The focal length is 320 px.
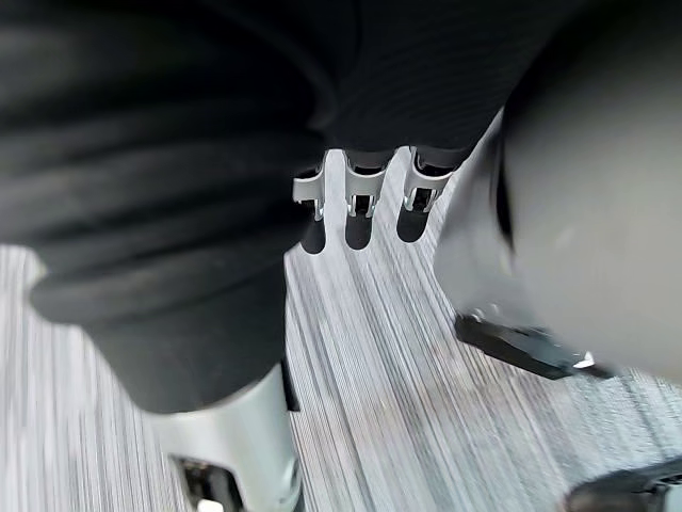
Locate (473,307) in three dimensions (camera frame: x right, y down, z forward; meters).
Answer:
(0.075, 0.021, 0.172)

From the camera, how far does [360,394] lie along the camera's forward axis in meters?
0.55

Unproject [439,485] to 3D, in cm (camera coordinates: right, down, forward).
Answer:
(15.9, 32.3, 48.1)

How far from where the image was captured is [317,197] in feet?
0.46

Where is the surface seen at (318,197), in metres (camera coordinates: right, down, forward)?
(-0.006, -0.031, 0.141)

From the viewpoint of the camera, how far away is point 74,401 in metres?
0.80

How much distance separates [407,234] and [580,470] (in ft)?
1.57

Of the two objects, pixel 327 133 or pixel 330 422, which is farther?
pixel 330 422

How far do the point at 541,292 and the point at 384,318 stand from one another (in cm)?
46.9

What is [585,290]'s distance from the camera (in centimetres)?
8.0

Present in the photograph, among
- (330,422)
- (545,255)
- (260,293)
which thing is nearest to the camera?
(260,293)

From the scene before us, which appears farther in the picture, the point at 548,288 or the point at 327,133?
the point at 548,288

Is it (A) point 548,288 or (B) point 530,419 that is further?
(B) point 530,419

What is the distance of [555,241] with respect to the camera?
82mm

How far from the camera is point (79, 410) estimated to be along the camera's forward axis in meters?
0.78

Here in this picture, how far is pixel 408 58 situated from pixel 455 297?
0.15m

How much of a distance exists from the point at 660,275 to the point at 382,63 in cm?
6.8

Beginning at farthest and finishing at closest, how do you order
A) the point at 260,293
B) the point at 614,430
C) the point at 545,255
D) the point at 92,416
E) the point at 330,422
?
the point at 92,416, the point at 330,422, the point at 614,430, the point at 545,255, the point at 260,293

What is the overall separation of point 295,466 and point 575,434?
1.728 ft

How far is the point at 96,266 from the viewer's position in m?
0.05

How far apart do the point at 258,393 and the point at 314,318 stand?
1.794 feet

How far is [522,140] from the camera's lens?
0.266 feet

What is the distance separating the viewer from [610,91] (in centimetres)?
6.1
